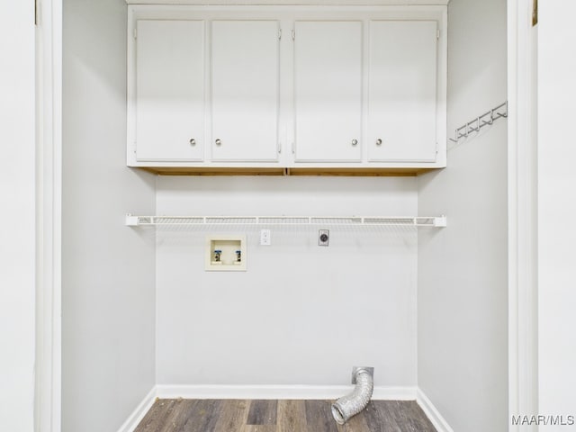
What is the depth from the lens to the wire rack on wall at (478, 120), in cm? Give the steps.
Edge pixels: (448, 140), (507, 108)
Physical span across the line of sight ≈ 31.7 cm
Span in pixels = √((507 - 448)² + (140 - 108)²) = 67 px
Focal length ≈ 270 px
Depth = focal length × physical span / span in pixels = 270 × 31.7 / 67 = 127.7 cm
